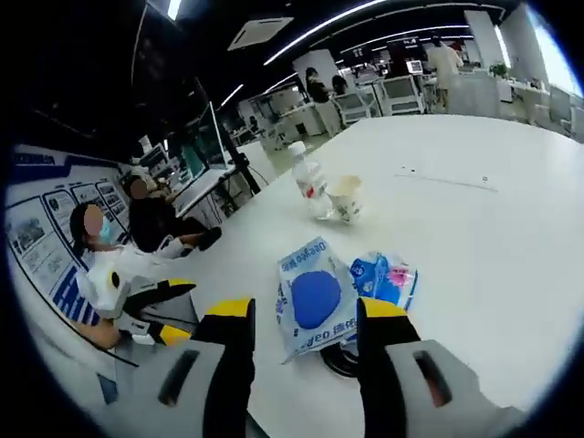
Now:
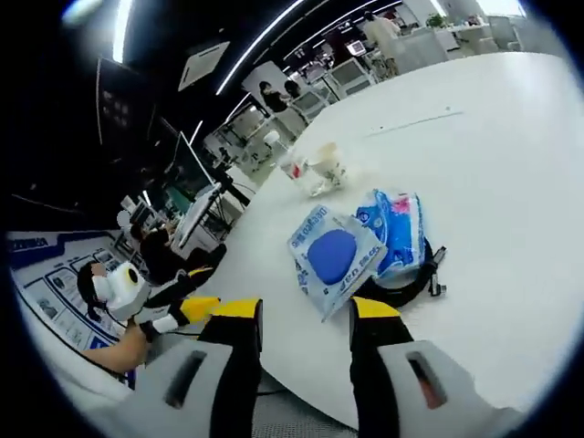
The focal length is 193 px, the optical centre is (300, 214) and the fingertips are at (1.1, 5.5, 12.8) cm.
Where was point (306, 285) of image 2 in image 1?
[281, 313]
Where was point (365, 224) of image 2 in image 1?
[356, 281]
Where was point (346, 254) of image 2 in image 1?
[327, 304]
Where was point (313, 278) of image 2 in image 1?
[289, 312]
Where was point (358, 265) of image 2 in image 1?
[331, 329]
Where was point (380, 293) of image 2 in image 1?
[342, 356]
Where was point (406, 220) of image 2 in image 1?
[396, 294]
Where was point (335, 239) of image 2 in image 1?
[322, 283]
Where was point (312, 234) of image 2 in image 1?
[304, 265]
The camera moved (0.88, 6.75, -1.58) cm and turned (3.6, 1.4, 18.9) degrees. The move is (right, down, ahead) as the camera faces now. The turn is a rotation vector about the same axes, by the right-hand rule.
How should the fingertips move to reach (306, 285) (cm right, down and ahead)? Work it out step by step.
In image 1: (281, 313)
Lens distortion: too large to triangulate
Depth ≈ 28.1 cm
Right of the camera ≈ 0.8 cm
Down from the camera ≈ 10.9 cm
Offset = (right, down, depth) − fingertips = (0.8, 10.9, 28.1) − (1.1, 5.5, 12.8) = (-0.3, 5.4, 15.3) cm
Between the fingers? no
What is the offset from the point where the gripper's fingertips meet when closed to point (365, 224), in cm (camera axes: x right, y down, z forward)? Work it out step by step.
In image 1: (356, 281)
Lens distortion: small
Without the rotation = (356, 281) rotated by (-3.6, -1.4, -18.9) degrees = (373, 273)
Disparity in y = 273 − 224 = 49 px
Pixels from centre = 273 − 214 = 59 px
Depth = (focal length × move down − pixels from centre × move ahead) / disparity = (193 × 6.75 − 59 × (-1.58)) / 49 = (1302.75 − (-93.22)) / 49 = 1395.97 / 49 = 28.5 cm
Right of the camera ≈ 9.9 cm
Down from the camera ≈ 1.5 cm
Offset = (right, down, depth) − fingertips = (9.9, 1.5, 28.5) − (1.1, 5.5, 12.8) = (8.8, -4.0, 15.7) cm
Between the fingers? no
